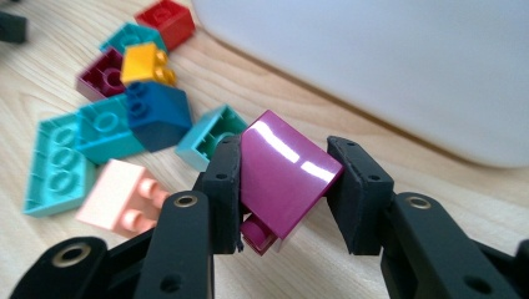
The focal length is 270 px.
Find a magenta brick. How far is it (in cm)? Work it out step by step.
Pixel: (283, 181)
Edge pixels: (242, 157), (305, 213)
Size in pixels = √((305 − 242)² + (213 − 157)²) = 84 px
Real size ≈ 2.8 cm
Distance from the camera = focal length × real size ÷ size in pixels = 270 × 2.8 ÷ 84 = 9.0 cm
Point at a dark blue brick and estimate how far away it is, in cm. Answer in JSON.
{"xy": [155, 115], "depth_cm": 14.8}
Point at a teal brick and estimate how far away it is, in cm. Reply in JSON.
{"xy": [207, 140], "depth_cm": 14.3}
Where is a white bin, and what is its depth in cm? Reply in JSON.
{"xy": [376, 64], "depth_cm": 12.7}
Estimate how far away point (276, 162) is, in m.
0.092
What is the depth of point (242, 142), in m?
0.097
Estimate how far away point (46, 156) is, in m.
0.166
